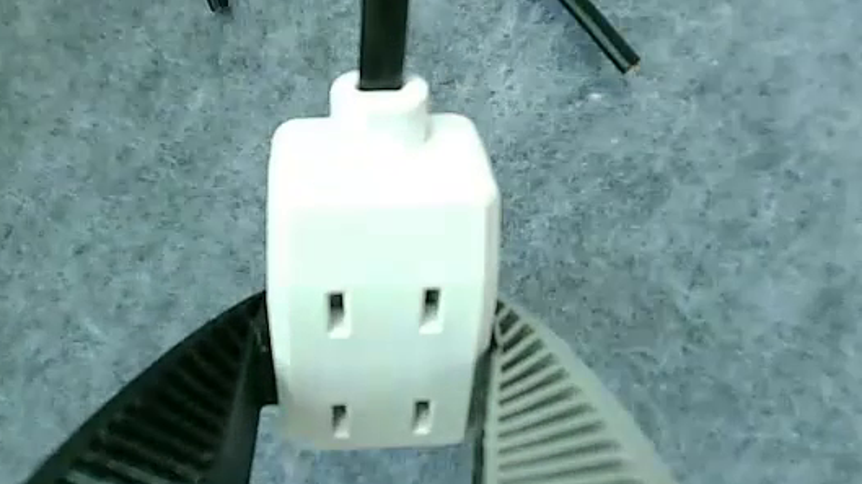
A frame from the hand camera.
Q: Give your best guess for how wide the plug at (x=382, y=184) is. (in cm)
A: About 3.3 cm across.
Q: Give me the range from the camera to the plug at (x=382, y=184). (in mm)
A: The depth is 104 mm.
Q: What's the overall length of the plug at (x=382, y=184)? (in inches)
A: 2.3 in or so.
